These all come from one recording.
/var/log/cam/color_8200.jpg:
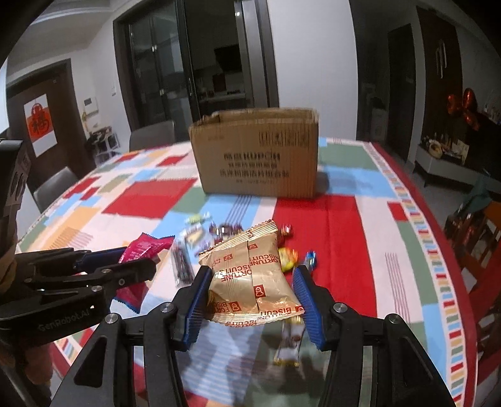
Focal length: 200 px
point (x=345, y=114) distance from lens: 48.8 inches
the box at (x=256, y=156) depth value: 13.3 inches
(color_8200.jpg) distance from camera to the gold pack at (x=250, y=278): 4.0 inches
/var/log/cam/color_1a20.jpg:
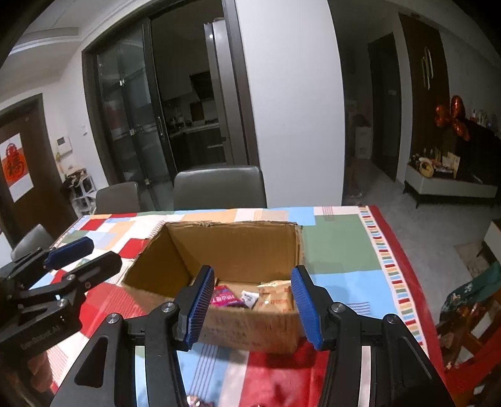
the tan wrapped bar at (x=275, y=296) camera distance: 12.5 inches
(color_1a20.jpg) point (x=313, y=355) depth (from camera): 8.7 inches
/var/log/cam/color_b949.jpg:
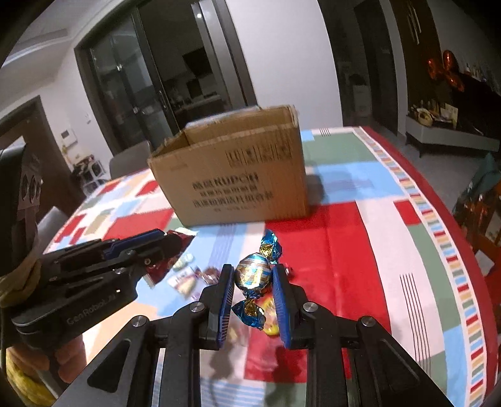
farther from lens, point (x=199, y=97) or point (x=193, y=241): point (x=199, y=97)
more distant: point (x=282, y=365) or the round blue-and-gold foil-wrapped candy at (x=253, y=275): point (x=282, y=365)
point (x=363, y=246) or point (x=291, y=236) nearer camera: point (x=363, y=246)
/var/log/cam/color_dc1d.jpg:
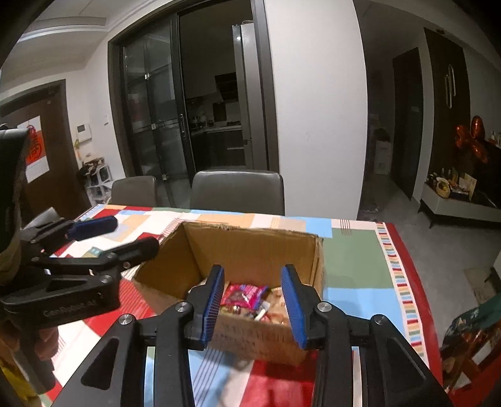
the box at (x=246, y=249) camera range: 12.3 inches
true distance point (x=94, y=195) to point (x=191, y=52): 119.1 inches
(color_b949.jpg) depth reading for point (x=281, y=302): 3.2 inches
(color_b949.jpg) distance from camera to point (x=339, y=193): 13.0 inches
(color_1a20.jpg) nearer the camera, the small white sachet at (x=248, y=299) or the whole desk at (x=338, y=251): the small white sachet
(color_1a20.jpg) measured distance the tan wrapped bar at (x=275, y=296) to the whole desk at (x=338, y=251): 7.5 inches
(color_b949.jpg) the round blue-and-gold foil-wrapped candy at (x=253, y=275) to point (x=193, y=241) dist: 9.6 inches
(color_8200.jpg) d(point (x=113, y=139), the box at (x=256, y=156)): 90.5 inches
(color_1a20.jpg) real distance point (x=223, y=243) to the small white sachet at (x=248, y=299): 4.4 inches
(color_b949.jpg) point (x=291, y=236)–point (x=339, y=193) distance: 5.1 inches
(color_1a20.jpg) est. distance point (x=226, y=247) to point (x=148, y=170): 66.3 inches
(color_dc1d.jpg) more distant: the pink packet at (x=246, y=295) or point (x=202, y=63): point (x=202, y=63)
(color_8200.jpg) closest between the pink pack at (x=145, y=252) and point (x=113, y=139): the pink pack at (x=145, y=252)
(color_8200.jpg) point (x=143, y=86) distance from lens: 61.6 inches
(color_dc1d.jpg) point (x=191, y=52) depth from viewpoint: 110.0 inches
